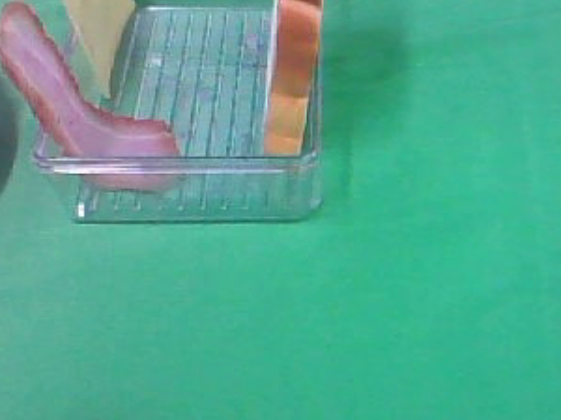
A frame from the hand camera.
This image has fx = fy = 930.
the spot at x=217, y=351 range from camera: 41.2 cm
the spot at x=505, y=223 distance to camera: 44.9 cm
the spot at x=225, y=279/the spot at x=522, y=73 farther from lens: The spot at x=522, y=73
the spot at x=522, y=73 / the spot at x=217, y=351 distance: 23.8 cm
